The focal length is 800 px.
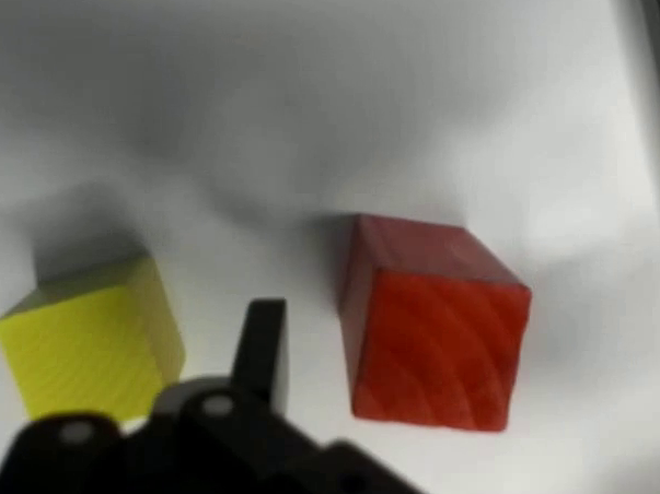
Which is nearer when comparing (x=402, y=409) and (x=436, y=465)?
(x=402, y=409)

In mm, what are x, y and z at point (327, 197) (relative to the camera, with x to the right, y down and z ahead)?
(-1, -12, 194)

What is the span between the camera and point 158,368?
17.4cm

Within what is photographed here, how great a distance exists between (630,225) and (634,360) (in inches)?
1.41

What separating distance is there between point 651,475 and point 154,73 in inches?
6.47

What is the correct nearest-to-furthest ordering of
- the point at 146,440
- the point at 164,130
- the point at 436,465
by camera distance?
1. the point at 146,440
2. the point at 164,130
3. the point at 436,465

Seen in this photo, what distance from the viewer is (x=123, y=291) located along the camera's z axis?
16.8 centimetres

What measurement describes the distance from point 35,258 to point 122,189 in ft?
0.089

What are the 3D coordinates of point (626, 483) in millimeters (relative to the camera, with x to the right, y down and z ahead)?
(79, 63, 214)

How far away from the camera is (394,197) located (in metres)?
0.194

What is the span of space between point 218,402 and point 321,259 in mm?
84

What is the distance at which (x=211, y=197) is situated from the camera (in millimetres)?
193

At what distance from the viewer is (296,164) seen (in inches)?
7.54

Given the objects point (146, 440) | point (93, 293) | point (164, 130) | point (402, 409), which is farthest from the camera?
point (164, 130)

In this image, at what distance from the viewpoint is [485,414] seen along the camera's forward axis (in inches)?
5.73

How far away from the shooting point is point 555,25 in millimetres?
186

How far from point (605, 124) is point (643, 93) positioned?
1.1cm

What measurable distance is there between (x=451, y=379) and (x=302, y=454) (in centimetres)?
5.2

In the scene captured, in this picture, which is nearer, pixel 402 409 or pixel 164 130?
pixel 402 409

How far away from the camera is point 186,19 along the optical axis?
7.21 inches

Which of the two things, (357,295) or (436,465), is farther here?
(436,465)

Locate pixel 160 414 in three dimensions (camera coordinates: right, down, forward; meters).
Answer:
(-0.025, 0.024, 0.118)

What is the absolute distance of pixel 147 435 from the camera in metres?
0.118
